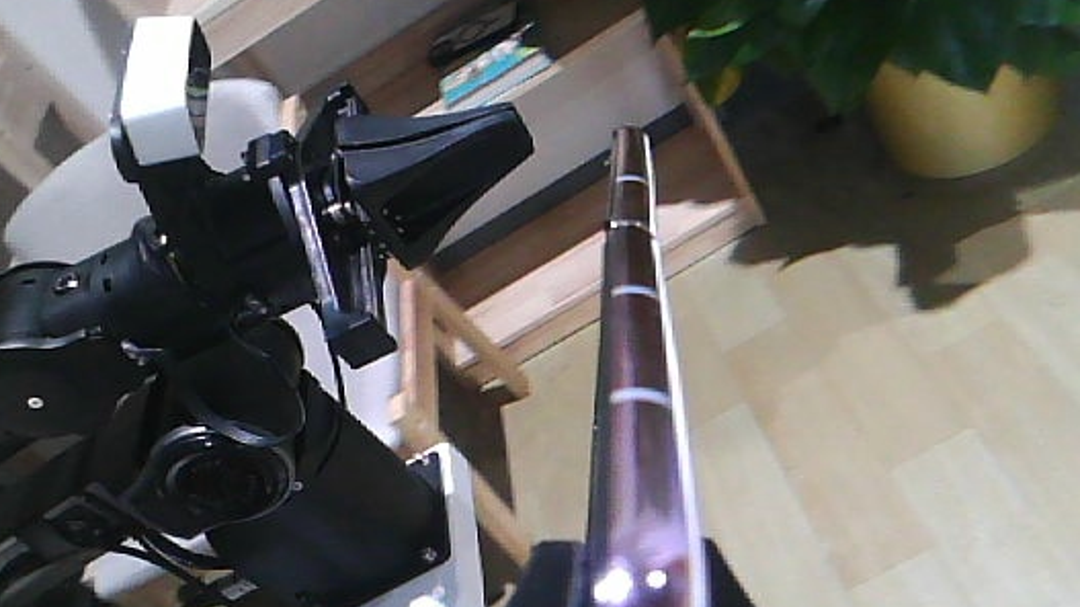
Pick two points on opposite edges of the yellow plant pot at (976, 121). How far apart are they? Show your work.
True size ≈ 27.5 cm
Edges: (873, 120), (1051, 123)
Size in the image = √((1051 − 873)² + (123 − 120)²) = 178 px
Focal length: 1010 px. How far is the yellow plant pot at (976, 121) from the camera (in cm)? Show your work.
Distance from the camera = focal length × true size ÷ size in the image = 1010 × 27.5 ÷ 178 = 156.0 cm
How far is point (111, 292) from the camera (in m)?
0.405
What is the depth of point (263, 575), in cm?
50.5
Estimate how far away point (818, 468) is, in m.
1.467
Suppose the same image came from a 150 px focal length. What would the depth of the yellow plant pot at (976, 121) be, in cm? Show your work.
Distance from the camera = focal length × true size ÷ size in the image = 150 × 27.5 ÷ 178 = 23.2 cm
